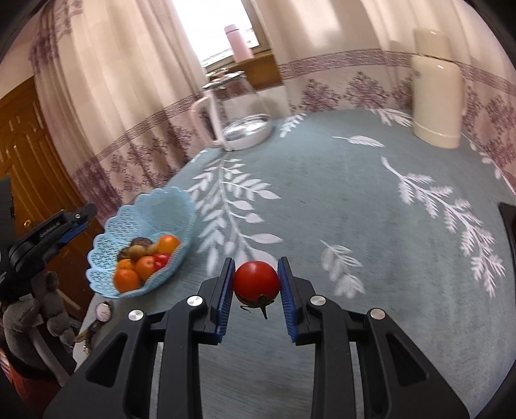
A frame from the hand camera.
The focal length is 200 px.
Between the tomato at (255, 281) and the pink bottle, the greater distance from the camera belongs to the pink bottle.
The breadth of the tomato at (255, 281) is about 2.6 cm.
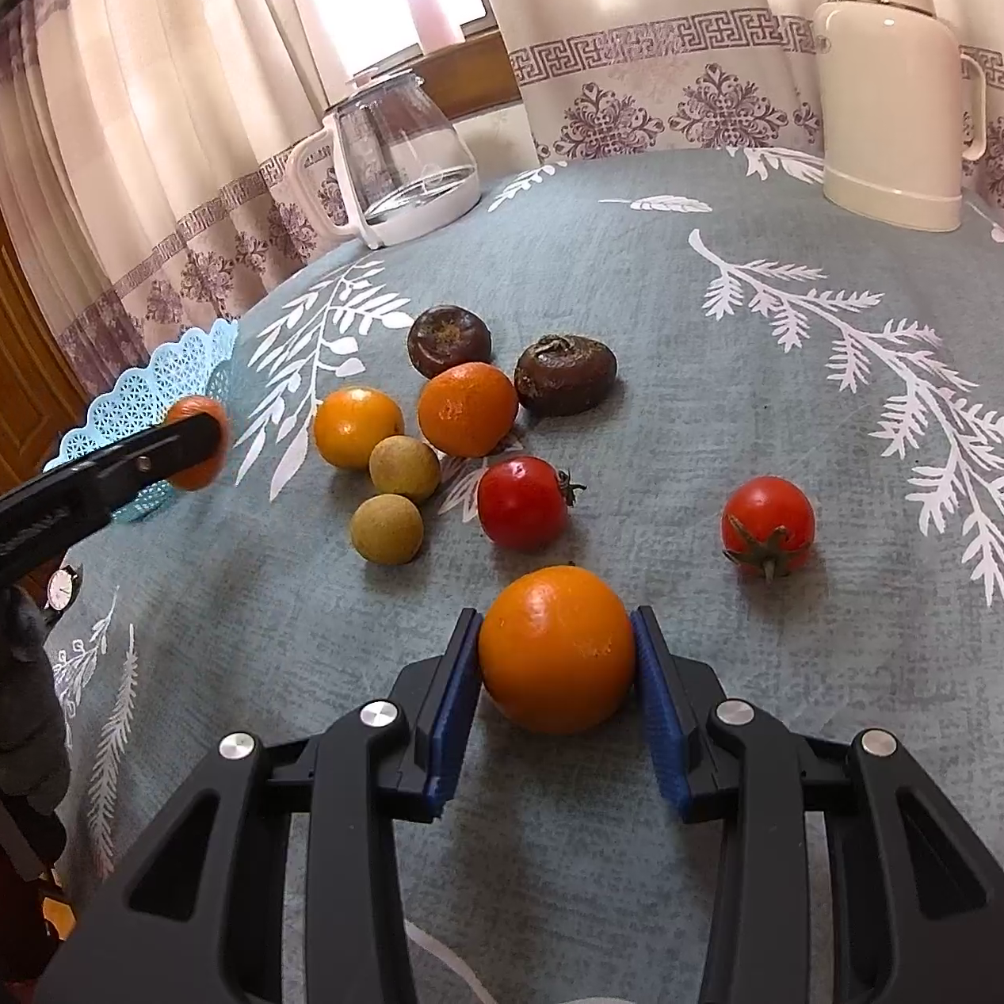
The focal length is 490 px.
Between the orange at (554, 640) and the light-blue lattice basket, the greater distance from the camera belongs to the light-blue lattice basket.
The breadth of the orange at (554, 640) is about 3.5 cm.
